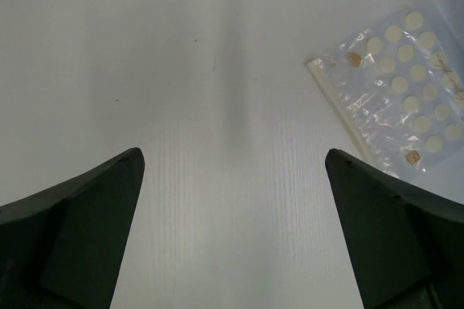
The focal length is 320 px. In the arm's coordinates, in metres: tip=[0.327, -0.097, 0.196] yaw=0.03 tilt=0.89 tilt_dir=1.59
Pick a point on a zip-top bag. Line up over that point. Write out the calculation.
Zip-top bag: pixel (406, 91)
Where the gripper would land: (235, 141)
Error right in the image ≈ 0.184 m
Error up in the image ≈ 0.056 m
Image right, in the arm's axes = (cos(yaw), sin(yaw)) = (cos(0.03), sin(0.03)) = (1.000, 0.030)
Image up, in the arm's axes = (-sin(yaw), cos(yaw)) = (-0.030, 1.000)
Move = error right × image right + error up × image up = 0.184 × (1.000, 0.030) + 0.056 × (-0.030, 1.000) = (0.182, 0.062) m
Goal = tip + move = (0.327, -0.097) + (0.182, 0.062) = (0.509, -0.035) m
Length of the move = √(0.182² + 0.062²) = 0.192 m
Lined up before moving (within 0.02 m)? 0.192 ≥ 0.02, so no
